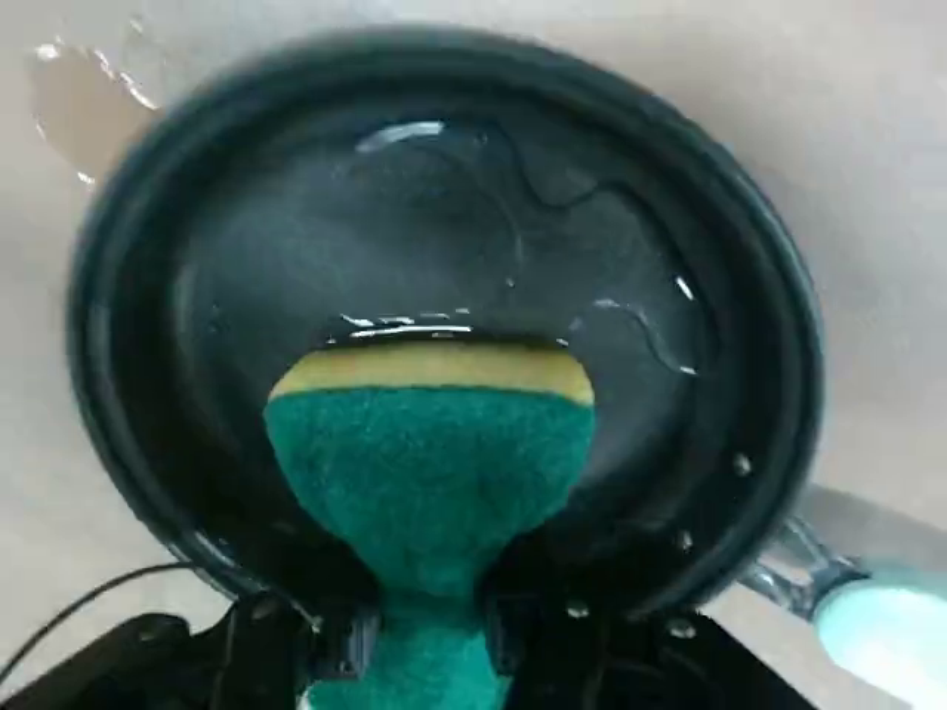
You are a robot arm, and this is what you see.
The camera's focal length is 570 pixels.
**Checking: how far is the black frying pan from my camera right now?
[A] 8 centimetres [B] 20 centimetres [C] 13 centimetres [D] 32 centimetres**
[C] 13 centimetres

